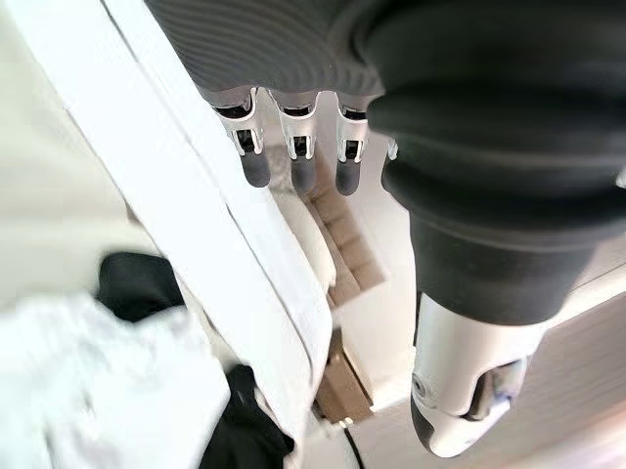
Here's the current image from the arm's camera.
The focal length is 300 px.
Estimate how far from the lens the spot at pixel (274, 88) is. 0.082 metres.
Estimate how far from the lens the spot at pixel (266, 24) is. 0.061 metres.
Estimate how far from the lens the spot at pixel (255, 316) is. 0.697 metres.
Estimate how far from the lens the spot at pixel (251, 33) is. 0.064 metres.
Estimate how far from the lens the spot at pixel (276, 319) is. 0.802 metres.
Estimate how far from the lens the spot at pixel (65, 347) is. 0.292 metres.
